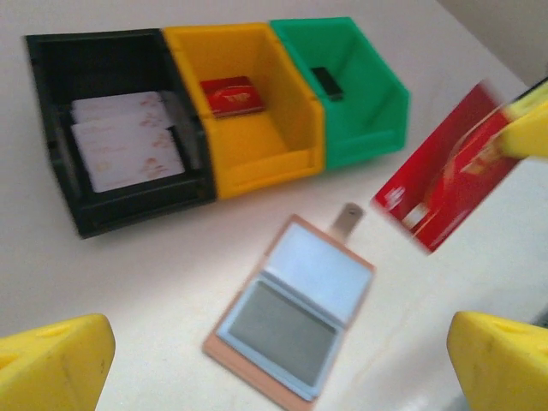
Would the gripper still be short of the dark grey card at (x=282, y=330) after advancing 0.09 m in the direction it points?
Yes.
Need to align with the dark grey card at (x=282, y=330): what's my horizontal and vertical correction (m)? Positive means right and up.
(0.005, -0.152)
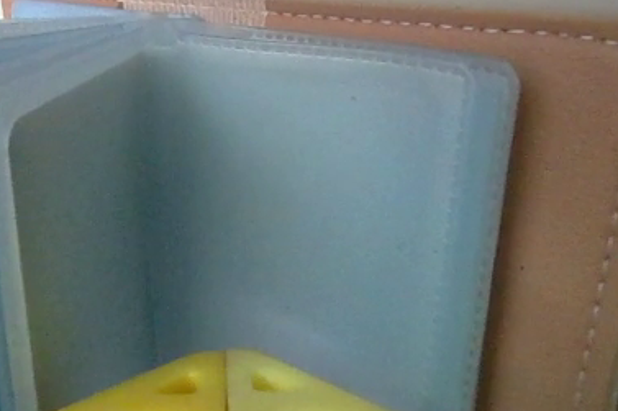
Need to align with the flat tan leather-like card holder at (x=582, y=252): what's my horizontal and vertical correction (m)? Positive means right and up.
(0.043, 0.027)
